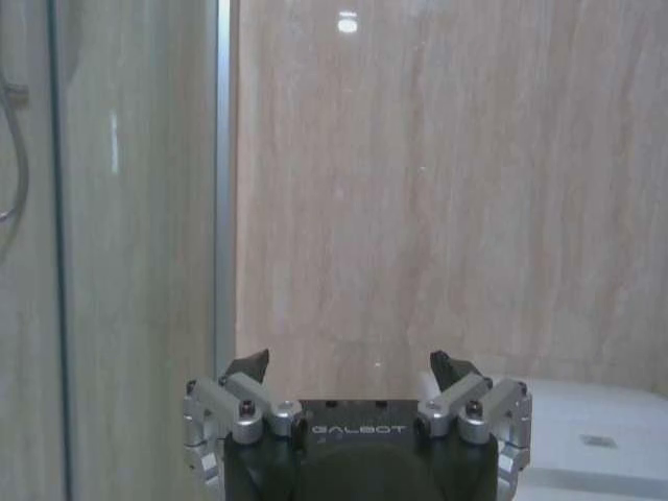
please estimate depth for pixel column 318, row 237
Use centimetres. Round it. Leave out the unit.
70
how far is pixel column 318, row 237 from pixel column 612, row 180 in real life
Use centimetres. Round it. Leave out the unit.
59
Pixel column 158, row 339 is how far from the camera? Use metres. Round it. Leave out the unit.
0.70
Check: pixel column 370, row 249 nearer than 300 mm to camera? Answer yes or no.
no
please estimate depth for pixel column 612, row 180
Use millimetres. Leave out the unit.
666
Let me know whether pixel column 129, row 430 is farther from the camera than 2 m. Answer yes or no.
no
